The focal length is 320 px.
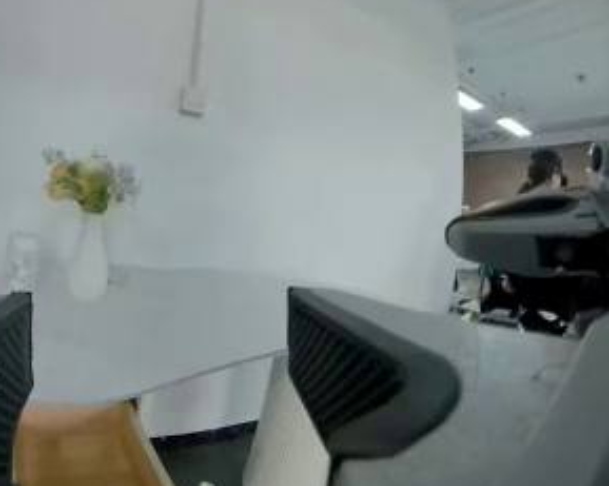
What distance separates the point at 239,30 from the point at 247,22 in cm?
6.5

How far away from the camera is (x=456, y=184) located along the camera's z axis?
92.28 inches

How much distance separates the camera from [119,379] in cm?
42.3

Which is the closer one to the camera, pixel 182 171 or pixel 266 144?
pixel 182 171

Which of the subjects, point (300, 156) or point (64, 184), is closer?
point (64, 184)

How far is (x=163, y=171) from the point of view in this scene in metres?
0.955

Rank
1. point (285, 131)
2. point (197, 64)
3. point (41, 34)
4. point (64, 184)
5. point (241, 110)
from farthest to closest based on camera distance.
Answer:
1. point (285, 131)
2. point (241, 110)
3. point (197, 64)
4. point (41, 34)
5. point (64, 184)

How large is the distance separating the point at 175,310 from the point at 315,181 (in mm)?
866

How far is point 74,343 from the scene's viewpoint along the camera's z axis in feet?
1.509

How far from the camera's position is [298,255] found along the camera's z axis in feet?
4.579

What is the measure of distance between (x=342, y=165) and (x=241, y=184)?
0.552 m

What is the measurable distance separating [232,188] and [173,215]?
0.246 meters

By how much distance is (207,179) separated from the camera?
3.504 ft

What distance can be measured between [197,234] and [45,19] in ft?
2.968

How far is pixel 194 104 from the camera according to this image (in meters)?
0.954

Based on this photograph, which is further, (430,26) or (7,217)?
(430,26)

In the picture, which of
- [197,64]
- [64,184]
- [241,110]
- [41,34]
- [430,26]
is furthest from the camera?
[430,26]

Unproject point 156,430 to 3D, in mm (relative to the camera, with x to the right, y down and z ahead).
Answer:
(-482, 745, 1121)

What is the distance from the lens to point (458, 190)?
7.778 feet

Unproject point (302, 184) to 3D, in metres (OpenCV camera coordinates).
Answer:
(-0.003, -0.240, 1.358)

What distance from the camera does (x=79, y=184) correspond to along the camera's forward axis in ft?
1.751

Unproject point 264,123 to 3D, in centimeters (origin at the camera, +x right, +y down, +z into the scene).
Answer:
(-13.7, -45.9, 119.0)

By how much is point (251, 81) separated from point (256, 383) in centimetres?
123.5
